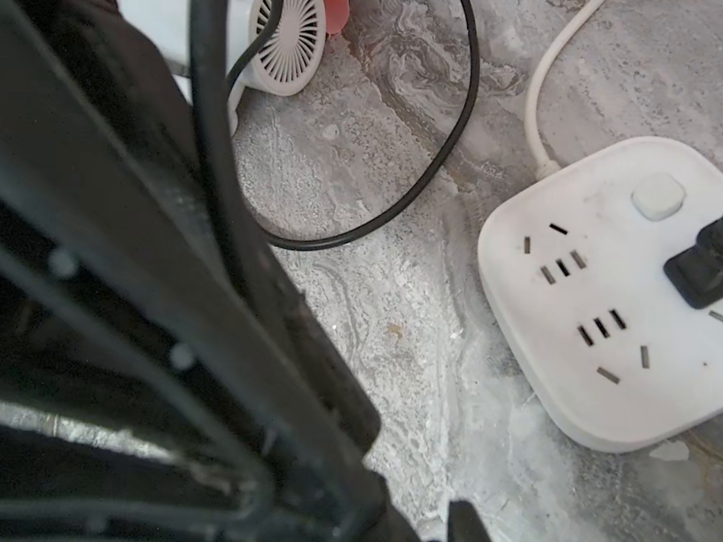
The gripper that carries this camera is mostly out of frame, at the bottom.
State the lateral offset of the white square power strip at (x=633, y=366) with respect to the gripper tips. Give it in cm. A rough figure will do. Reply in plain English. Answer: Estimate: 8 centimetres right.
How much do the fingers need to go left or right to get in line with the black plug at (x=712, y=269)? Give it in cm. A rough figure will do. Reply in plain English. Answer: 10 centimetres right or so.
Looking at the wrist camera feed, what's the up/down separation between the black plug at (x=712, y=269) and the gripper's pointing line? Give it in cm. A rough figure will do. Reply in plain English. Answer: I'd say 1 centimetre up.
In the approach direction, what's the distance between the fingertips and the white square power strip at (x=633, y=366)? Give it in cm. A rough figure will do. Reply in plain English. Answer: 7 centimetres along the approach axis.
How far does the camera sit from the black plug at (x=712, y=269)? Give it in cm. A rough figure will do. Reply in plain English. Answer: It's 16 centimetres away.
